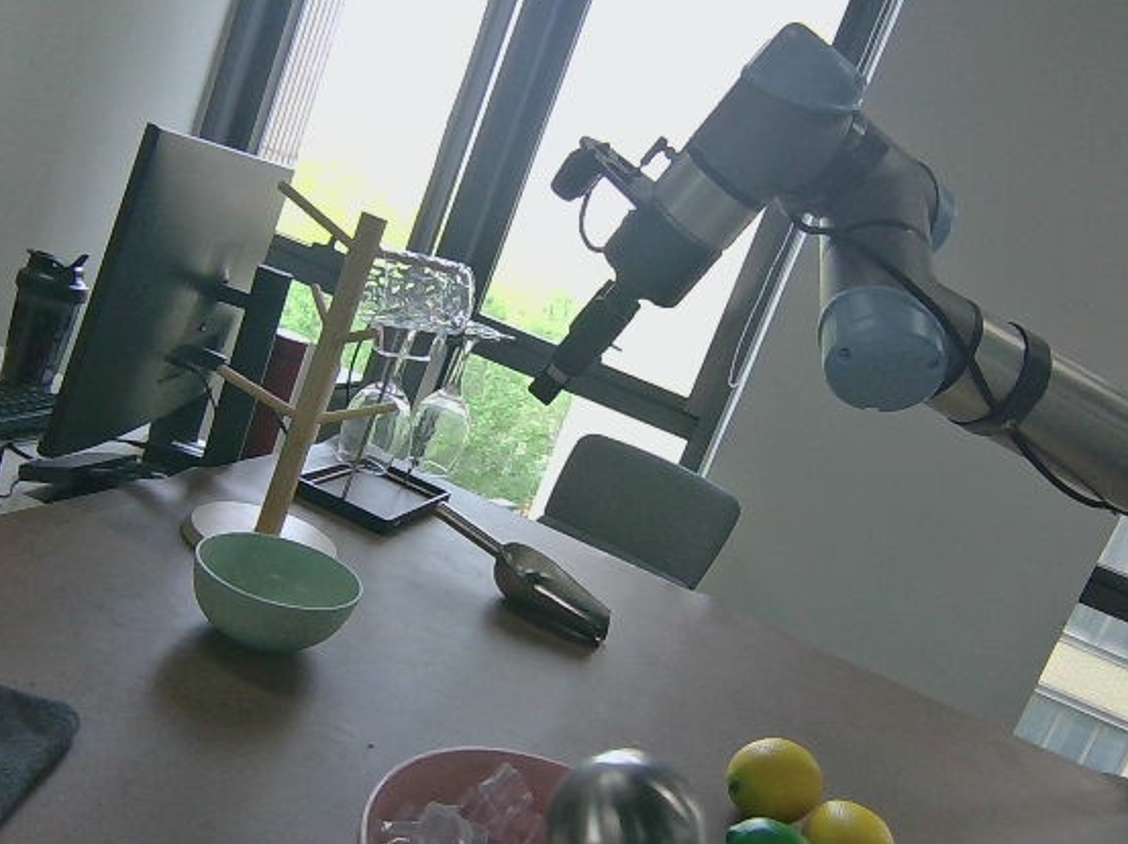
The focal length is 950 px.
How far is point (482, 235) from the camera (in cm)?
272.6
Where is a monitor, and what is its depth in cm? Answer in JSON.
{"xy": [176, 286], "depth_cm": 99.2}
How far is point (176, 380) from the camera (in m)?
1.107
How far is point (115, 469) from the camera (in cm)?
112.8
